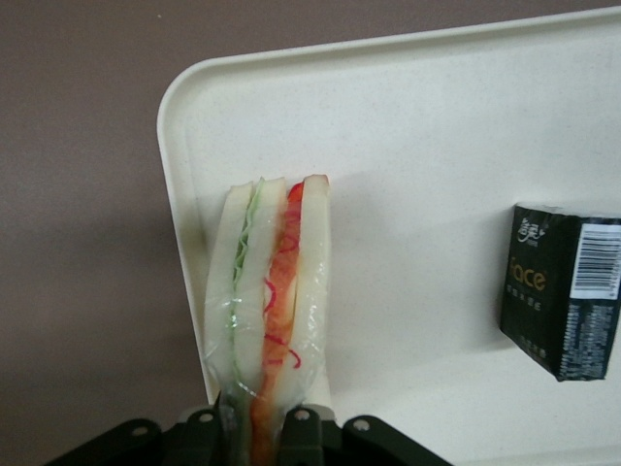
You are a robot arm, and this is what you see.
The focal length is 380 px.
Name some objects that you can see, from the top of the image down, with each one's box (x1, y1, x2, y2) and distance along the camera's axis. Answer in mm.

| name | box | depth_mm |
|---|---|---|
| white tray | [157, 8, 621, 465] | 200 |
| black tissue pack | [501, 204, 621, 382] | 167 |

